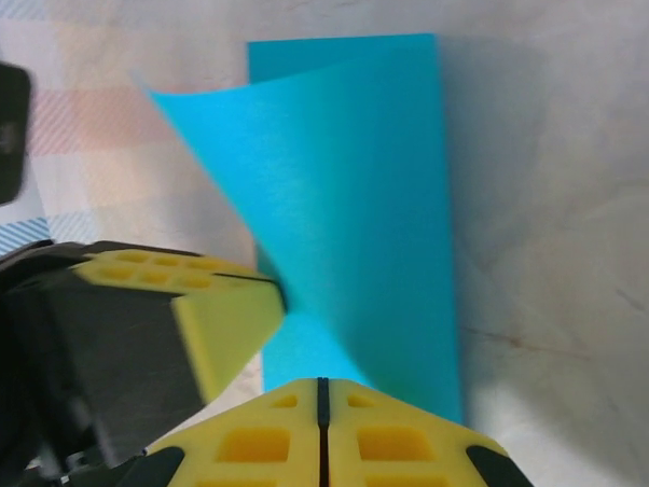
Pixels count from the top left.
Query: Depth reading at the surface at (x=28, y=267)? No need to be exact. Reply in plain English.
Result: Around 131 mm.
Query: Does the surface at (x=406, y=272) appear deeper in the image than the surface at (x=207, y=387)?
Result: no
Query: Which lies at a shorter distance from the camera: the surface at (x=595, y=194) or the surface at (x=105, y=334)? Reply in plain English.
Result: The surface at (x=595, y=194), it seems.
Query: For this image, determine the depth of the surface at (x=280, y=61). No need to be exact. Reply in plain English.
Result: Maybe 118 mm.
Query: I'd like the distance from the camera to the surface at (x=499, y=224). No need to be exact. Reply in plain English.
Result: The surface at (x=499, y=224) sits about 83 mm away.
